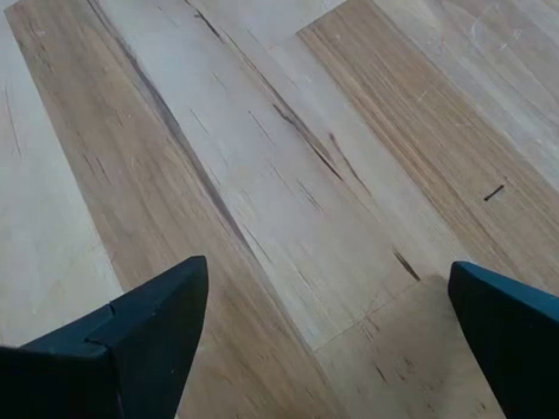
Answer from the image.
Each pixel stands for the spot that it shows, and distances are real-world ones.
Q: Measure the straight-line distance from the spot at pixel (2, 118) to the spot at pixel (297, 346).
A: around 0.152 metres
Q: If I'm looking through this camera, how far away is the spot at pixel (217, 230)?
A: around 0.131 metres
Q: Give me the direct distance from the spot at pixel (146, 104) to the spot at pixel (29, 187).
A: around 0.055 metres
